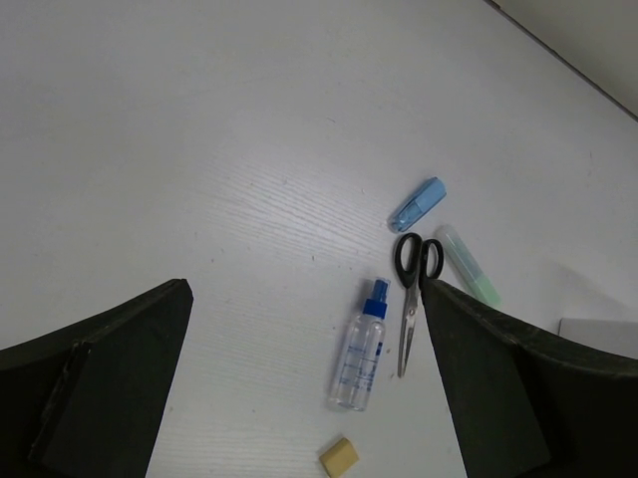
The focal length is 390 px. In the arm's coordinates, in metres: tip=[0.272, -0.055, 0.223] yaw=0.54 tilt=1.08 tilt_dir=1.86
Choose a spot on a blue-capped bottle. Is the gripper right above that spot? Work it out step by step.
Blue-capped bottle: at (355, 372)
Going straight down, the gripper lands at: (211, 293)
Error right in the image ≈ 0.135 m
Error up in the image ≈ -0.076 m
Image right, in the arm's axes = (cos(yaw), sin(yaw)) = (cos(0.54), sin(0.54)) = (0.858, 0.514)
Image up, in the arm's axes = (-sin(yaw), cos(yaw)) = (-0.514, 0.858)
Move = error right × image right + error up × image up = 0.135 × (0.858, 0.514) + (-0.076) × (-0.514, 0.858) = (0.155, 0.004) m
Target = tip + move = (0.272, -0.055) + (0.155, 0.004) = (0.427, -0.051) m
Length of the move = √(0.155² + 0.004²) = 0.155 m
Lined up (within 0.02 m)? 0.155 ≥ 0.02, so no
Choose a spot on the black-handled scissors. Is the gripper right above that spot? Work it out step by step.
Black-handled scissors: at (413, 276)
Going straight down, the gripper lands at: (211, 293)
Error right in the image ≈ 0.216 m
Error up in the image ≈ 0.018 m
Image right, in the arm's axes = (cos(yaw), sin(yaw)) = (cos(0.54), sin(0.54)) = (0.858, 0.514)
Image up, in the arm's axes = (-sin(yaw), cos(yaw)) = (-0.514, 0.858)
Move = error right × image right + error up × image up = 0.216 × (0.858, 0.514) + 0.018 × (-0.514, 0.858) = (0.176, 0.126) m
Target = tip + move = (0.272, -0.055) + (0.176, 0.126) = (0.448, 0.071) m
Length of the move = √(0.176² + 0.126²) = 0.216 m
Lined up (within 0.02 m)? 0.216 ≥ 0.02, so no
